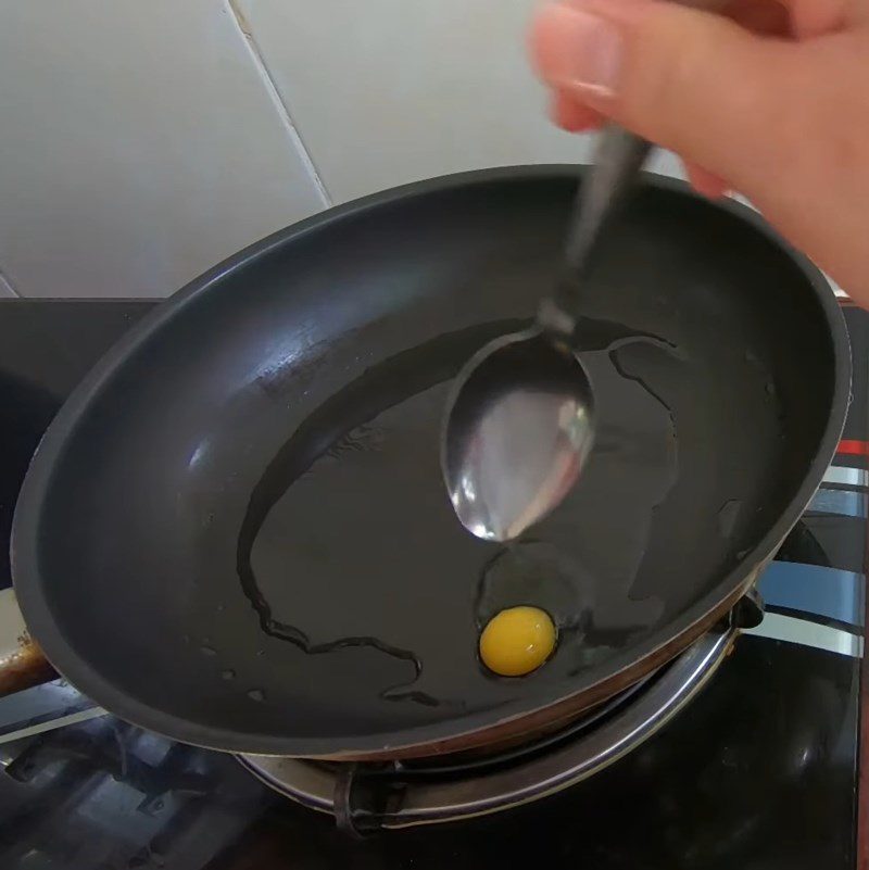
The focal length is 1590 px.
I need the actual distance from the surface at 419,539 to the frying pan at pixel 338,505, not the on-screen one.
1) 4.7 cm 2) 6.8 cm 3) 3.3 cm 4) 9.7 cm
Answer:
3
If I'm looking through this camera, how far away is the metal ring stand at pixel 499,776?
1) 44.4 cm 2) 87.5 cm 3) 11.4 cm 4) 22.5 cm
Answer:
1
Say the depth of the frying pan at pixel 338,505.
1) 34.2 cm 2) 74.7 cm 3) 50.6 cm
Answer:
3
